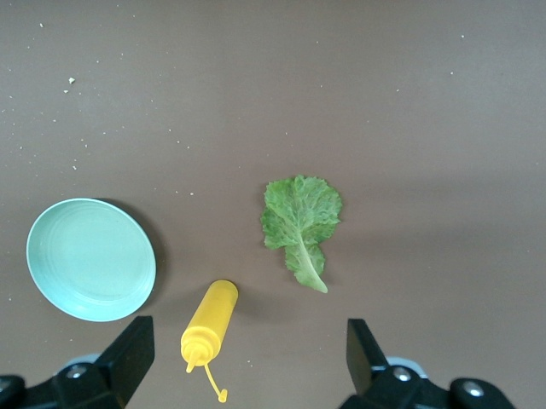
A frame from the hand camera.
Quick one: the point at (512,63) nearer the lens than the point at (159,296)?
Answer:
Yep
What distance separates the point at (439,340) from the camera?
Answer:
Approx. 518 millimetres
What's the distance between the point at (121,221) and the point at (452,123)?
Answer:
Approx. 492 millimetres
